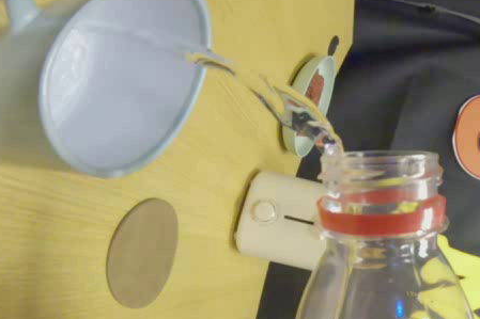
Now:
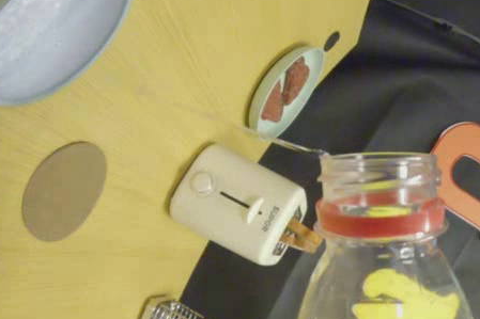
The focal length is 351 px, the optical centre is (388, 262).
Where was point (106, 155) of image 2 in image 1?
[173, 206]
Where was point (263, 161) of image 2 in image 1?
[303, 175]
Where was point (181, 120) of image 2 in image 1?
[228, 155]
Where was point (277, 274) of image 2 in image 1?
hidden
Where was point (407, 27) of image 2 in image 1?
[396, 17]
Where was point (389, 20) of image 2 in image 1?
[378, 14]
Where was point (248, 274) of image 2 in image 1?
hidden
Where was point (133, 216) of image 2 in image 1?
[208, 257]
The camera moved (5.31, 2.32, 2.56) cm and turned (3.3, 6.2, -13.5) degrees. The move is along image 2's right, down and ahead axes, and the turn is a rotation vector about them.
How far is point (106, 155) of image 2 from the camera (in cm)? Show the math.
Same point in image 1: (173, 206)
Lens distortion: too large to triangulate
Estimated depth ≈ 23.6 cm
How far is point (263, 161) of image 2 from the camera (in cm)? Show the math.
Same point in image 1: (303, 175)
Lens distortion: too large to triangulate
Estimated depth ≈ 73.1 cm
